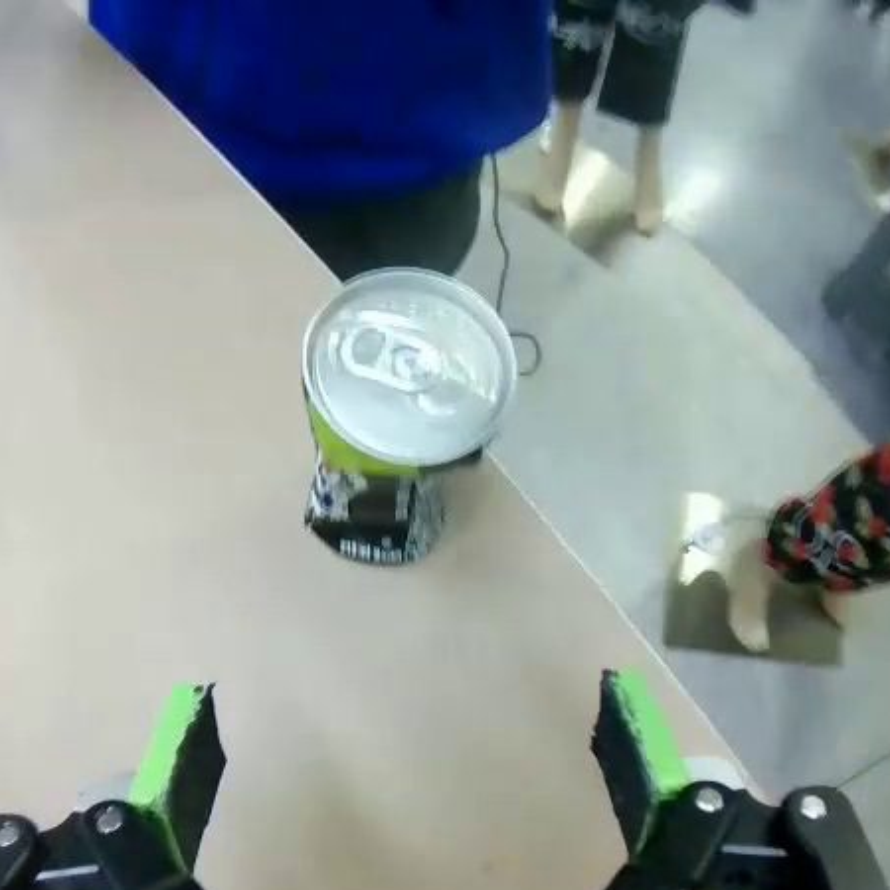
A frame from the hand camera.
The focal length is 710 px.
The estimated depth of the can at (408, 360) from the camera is 17 centimetres.
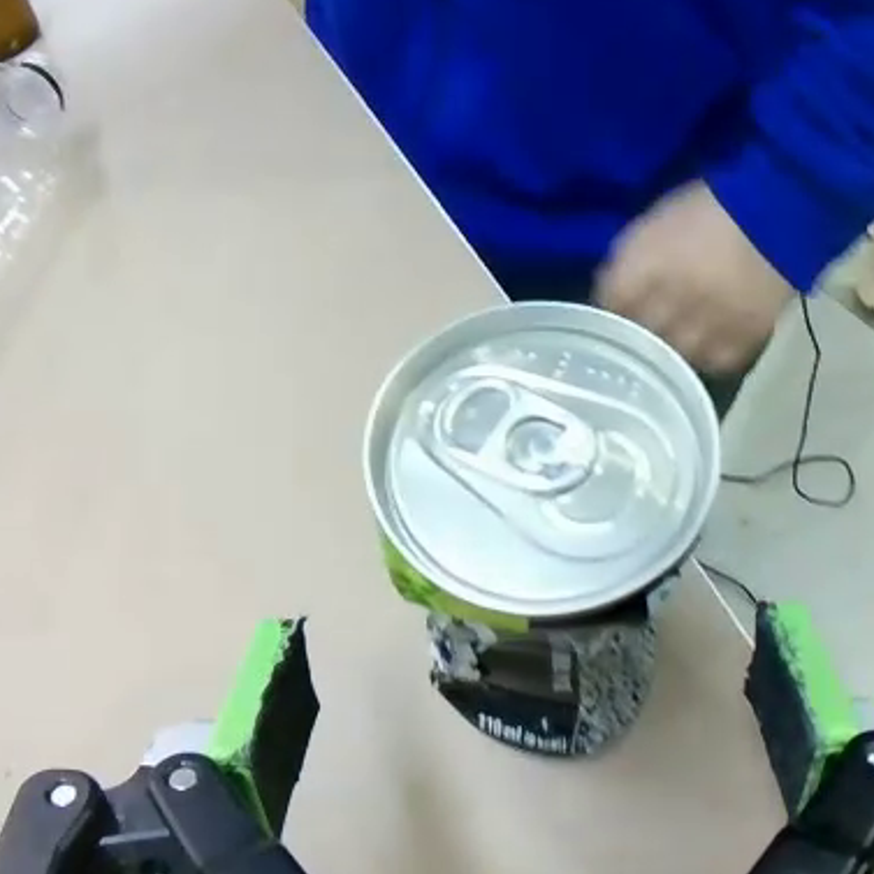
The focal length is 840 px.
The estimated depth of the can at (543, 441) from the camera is 12 centimetres.
